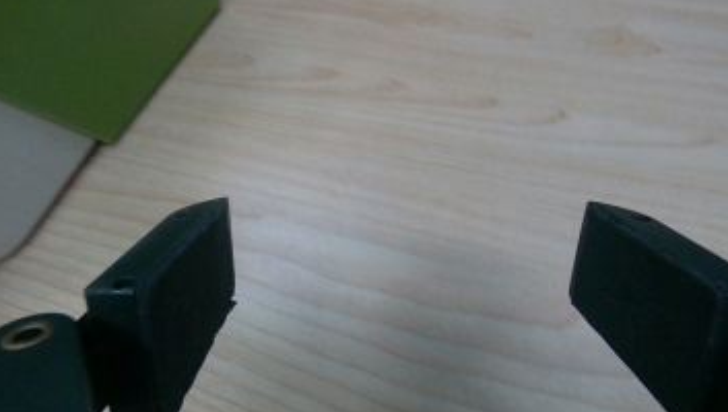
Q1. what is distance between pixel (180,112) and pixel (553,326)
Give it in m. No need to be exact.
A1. 0.20 m

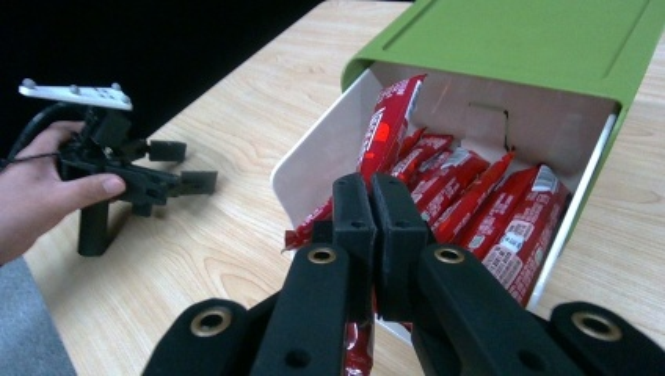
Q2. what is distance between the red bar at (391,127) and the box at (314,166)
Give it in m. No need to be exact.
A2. 0.07 m

